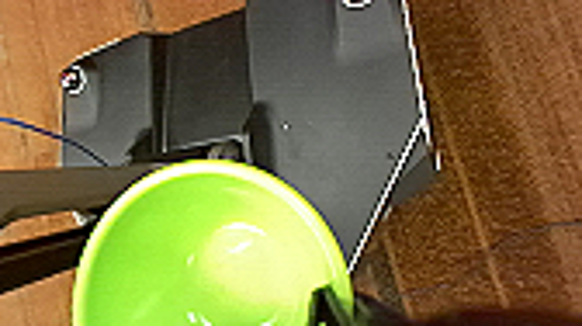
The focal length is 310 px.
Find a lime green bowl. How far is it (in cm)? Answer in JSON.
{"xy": [213, 251], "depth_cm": 17.9}
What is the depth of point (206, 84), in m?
0.529
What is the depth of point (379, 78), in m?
0.416
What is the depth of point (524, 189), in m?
0.609
